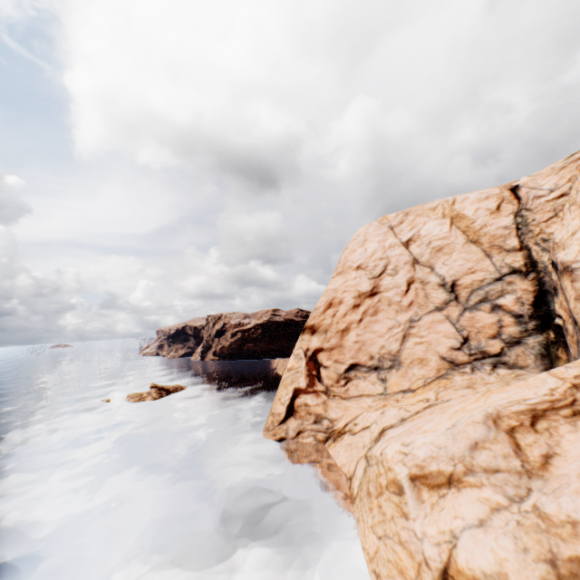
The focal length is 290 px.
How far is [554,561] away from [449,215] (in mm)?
35327

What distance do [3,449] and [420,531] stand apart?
41.2 m

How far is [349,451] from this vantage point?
23.8m

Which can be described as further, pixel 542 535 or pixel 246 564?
pixel 246 564

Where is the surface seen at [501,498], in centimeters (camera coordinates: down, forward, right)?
(813, 1128, 823)

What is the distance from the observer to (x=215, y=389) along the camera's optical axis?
53.6 m

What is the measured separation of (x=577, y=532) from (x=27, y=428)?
5267cm

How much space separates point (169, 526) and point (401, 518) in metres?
13.7

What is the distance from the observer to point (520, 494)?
11219 millimetres

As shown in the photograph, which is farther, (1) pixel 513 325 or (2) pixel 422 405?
(1) pixel 513 325

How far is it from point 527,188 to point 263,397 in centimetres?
4295

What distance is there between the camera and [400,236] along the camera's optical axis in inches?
1646

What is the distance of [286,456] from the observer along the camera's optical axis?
25.6 m

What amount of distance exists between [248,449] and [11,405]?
50293 mm

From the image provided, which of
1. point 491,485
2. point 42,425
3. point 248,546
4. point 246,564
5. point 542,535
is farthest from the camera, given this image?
point 42,425

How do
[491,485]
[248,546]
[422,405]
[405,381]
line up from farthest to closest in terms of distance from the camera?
[405,381], [422,405], [248,546], [491,485]

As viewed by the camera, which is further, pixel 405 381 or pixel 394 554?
pixel 405 381

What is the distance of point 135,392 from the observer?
50406 mm

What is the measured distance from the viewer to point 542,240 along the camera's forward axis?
27.2m

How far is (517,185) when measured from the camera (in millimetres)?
31844

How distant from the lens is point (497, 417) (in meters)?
14.2

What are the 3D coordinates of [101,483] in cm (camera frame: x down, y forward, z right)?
(1524, 2284, -1481)

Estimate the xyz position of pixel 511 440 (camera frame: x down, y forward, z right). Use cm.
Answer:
(676, 1299, 993)
